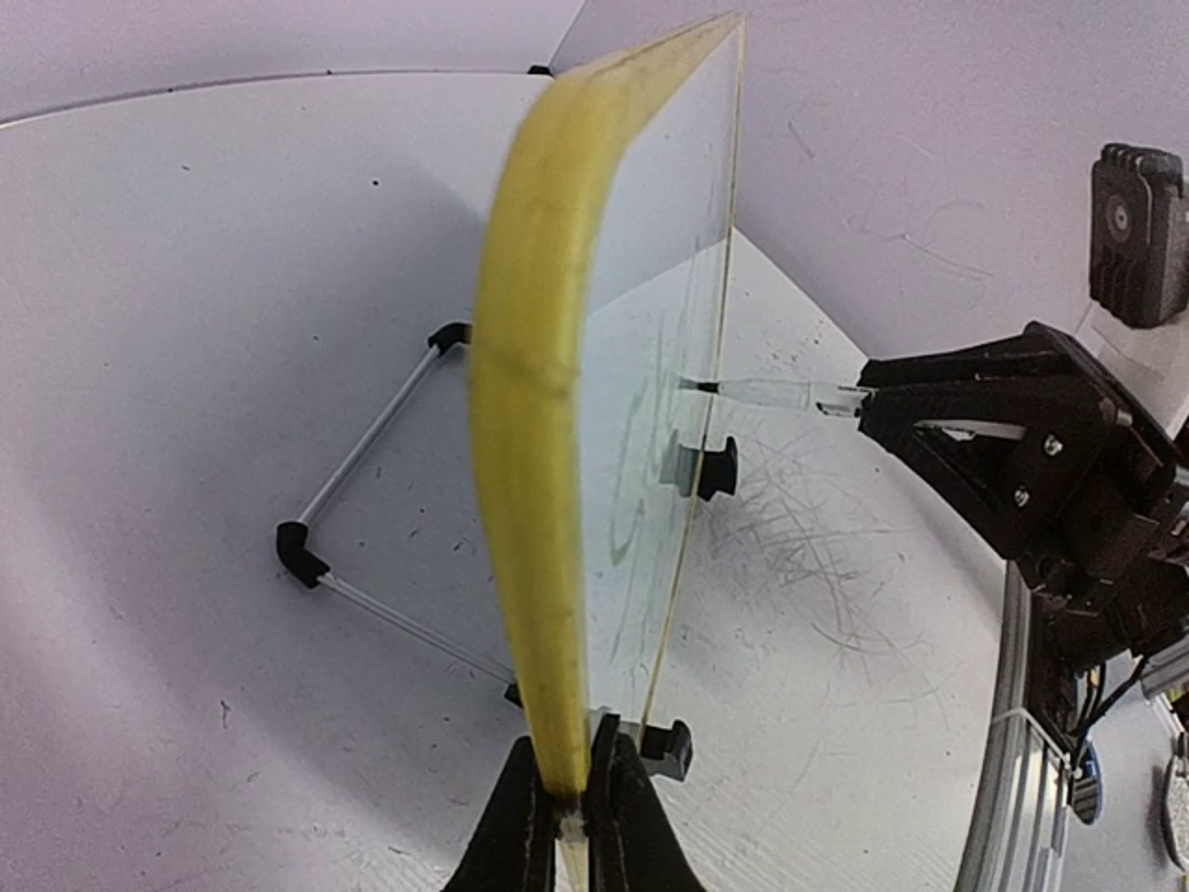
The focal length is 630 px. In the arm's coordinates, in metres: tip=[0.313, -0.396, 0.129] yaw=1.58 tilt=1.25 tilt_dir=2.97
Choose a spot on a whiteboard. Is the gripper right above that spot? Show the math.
Whiteboard: at (521, 372)
Where the gripper would land: (399, 826)
Offset right in the picture: about -0.041 m (measured parallel to the ground, though from here the point appears right of the landing spot)
Offset up in the picture: about 0.002 m
Picture right, in the arm's axes = (cos(yaw), sin(yaw)) = (cos(1.58), sin(1.58)) = (-0.009, 1.000)
Picture up, in the arm's axes = (-sin(yaw), cos(yaw)) = (-1.000, -0.009)
Move = offset right * picture right + offset up * picture up = -0.041 * (-0.009, 1.000) + 0.002 * (-1.000, -0.009) = (-0.002, -0.041) m
Goal = tip + move = (0.313, -0.396) + (-0.002, -0.041) = (0.311, -0.437) m
Distance to move = sqrt((-0.002)^2 + (-0.041)^2) = 0.041 m
Lined up (within 0.02 m)? 0.041 >= 0.02, so no
